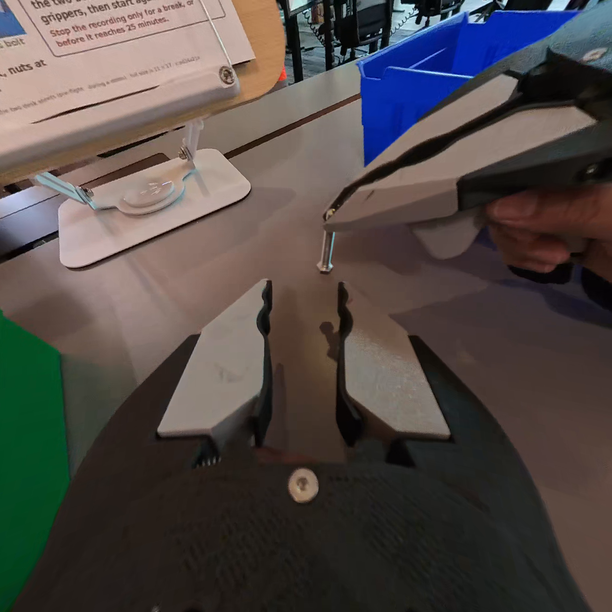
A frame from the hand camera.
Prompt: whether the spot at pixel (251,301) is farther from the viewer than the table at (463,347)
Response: no

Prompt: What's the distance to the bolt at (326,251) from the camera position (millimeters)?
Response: 169

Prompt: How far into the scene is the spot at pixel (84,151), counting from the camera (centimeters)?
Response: 19.1

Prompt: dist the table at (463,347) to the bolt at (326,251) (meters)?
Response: 0.117

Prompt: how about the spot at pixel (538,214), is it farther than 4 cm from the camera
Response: yes

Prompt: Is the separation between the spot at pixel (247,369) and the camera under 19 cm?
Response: yes

